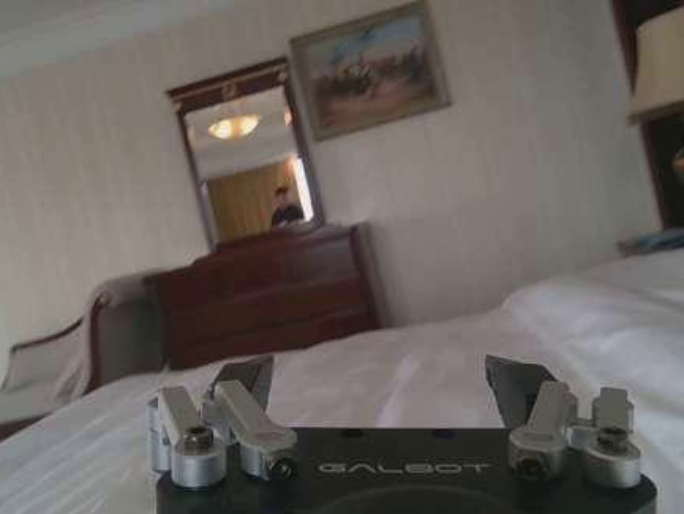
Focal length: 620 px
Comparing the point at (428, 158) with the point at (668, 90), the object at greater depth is the point at (428, 158).
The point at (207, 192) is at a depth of 361 cm.
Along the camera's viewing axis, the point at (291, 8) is 348 cm out.
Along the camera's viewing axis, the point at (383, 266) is 353 cm out.
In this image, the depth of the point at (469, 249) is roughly 346 cm.
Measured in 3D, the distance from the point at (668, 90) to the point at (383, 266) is 186 cm.
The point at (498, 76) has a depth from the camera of 335 cm.
